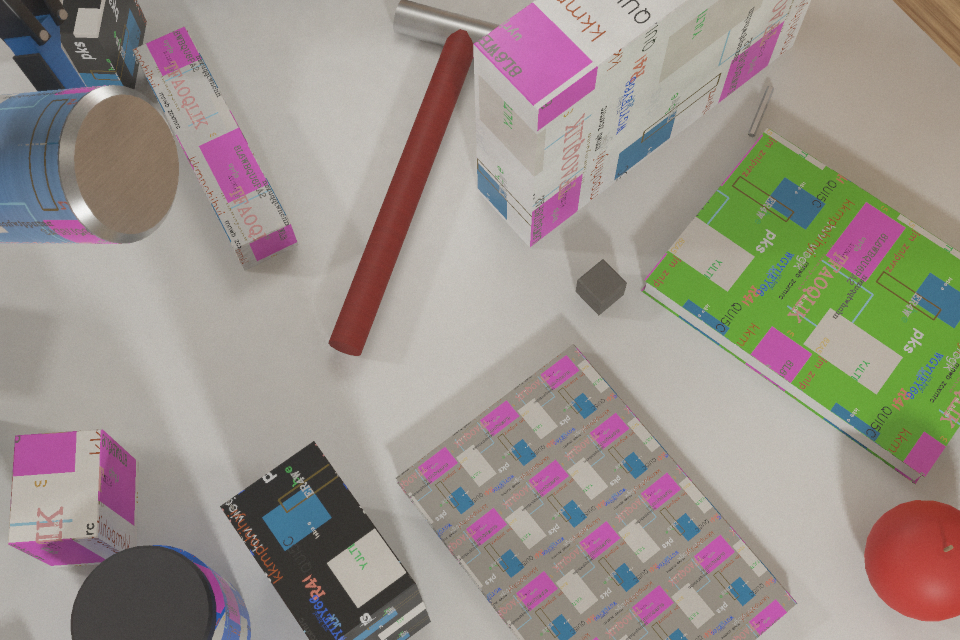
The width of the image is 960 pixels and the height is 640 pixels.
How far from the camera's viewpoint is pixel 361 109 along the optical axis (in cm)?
94.4

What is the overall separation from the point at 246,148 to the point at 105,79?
0.128 meters

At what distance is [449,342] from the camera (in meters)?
0.874

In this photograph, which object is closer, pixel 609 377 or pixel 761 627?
pixel 761 627

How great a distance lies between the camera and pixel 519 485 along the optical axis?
82.1 cm

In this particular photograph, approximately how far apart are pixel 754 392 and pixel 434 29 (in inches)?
14.45

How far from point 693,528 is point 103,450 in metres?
0.384

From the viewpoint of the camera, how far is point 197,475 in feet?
2.762

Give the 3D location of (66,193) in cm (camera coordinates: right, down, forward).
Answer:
(-16.5, -5.1, 48.8)

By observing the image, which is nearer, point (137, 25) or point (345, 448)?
point (345, 448)

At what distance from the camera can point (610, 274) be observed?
865 millimetres

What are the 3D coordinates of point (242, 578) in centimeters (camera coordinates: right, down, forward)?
(-15.9, 17.3, 81.6)

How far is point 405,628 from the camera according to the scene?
75.7 centimetres

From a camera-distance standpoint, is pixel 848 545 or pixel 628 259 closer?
pixel 848 545

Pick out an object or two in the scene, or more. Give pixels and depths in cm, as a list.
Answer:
- box (104, 40): 87.9 cm

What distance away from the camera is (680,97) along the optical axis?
0.871m

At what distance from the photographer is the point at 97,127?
0.495 meters

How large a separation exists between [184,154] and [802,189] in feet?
1.521
